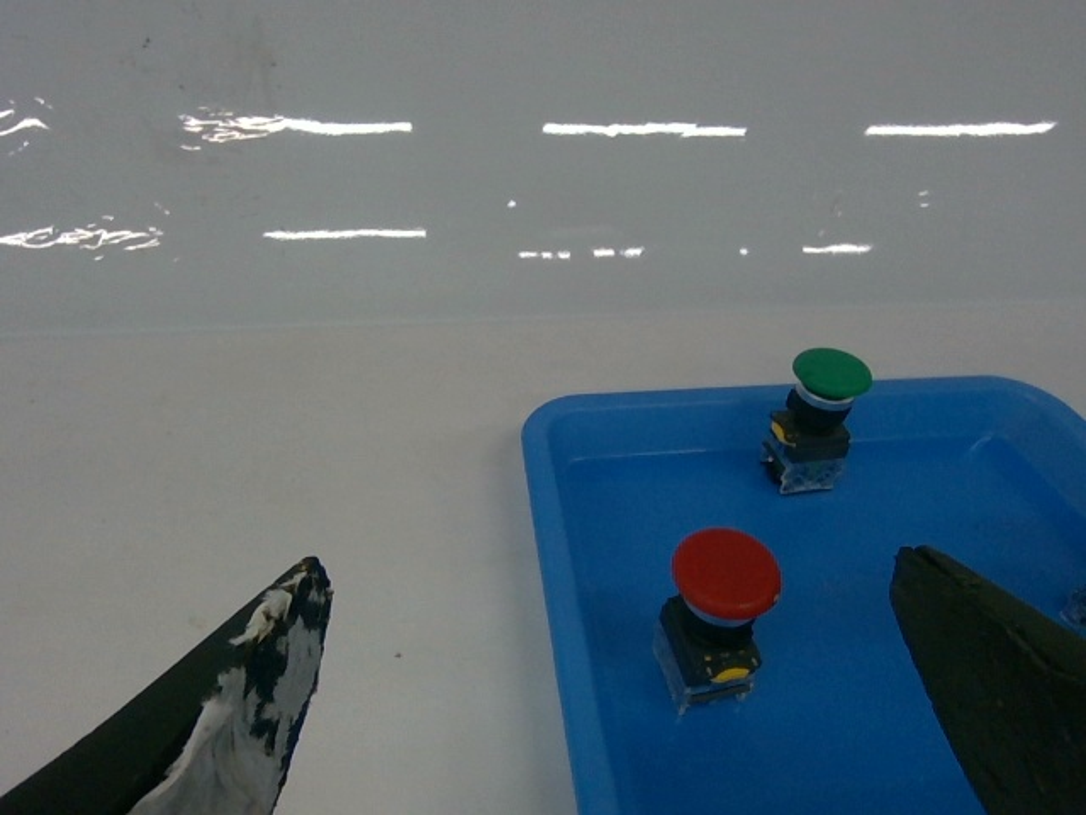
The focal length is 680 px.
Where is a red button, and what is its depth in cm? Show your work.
Position in the image: (725, 576)
Edges: (672, 574), (779, 574)
Size in the image = 779 - 672 = 107 px
Real size ≈ 3.8 cm
Depth = focal length · real size / size in the image = 680 · 3.8 / 107 = 24.1 cm
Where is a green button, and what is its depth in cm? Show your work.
Position in the image: (835, 374)
Edges: (796, 374), (871, 374)
Size in the image = 871 - 796 = 75 px
Real size ≈ 3.8 cm
Depth = focal length · real size / size in the image = 680 · 3.8 / 75 = 34.5 cm
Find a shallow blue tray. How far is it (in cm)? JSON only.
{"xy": [968, 467], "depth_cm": 40.4}
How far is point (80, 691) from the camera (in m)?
0.279
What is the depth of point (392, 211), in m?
0.487
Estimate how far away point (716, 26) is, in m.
0.473
